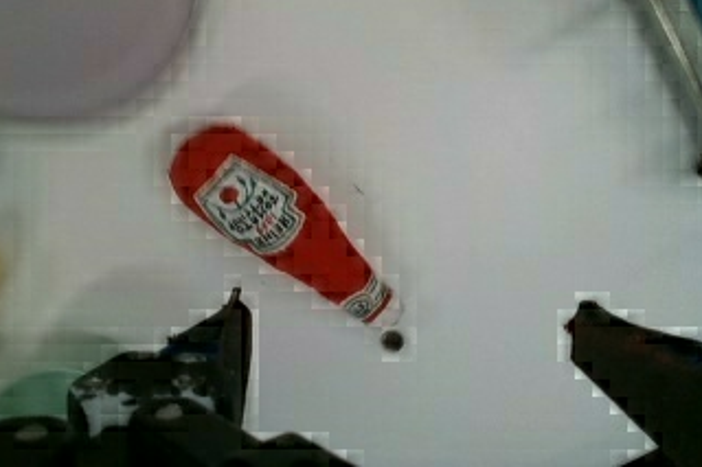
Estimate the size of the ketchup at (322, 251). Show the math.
Real span ≈ 19.0 cm
Endpoints: (185, 145), (400, 311)
Span in pixels = √((400 - 185)² + (311 - 145)²) = 272 px
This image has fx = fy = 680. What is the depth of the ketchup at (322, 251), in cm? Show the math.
Depth = focal length × real span / span in pixels = 680 × 19.0 / 272 = 47.5 cm
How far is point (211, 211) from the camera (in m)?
0.440
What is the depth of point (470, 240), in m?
0.484
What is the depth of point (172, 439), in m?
0.094
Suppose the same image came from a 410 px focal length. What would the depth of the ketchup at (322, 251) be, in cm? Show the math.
Depth = focal length × real span / span in pixels = 410 × 19.0 / 272 = 28.6 cm
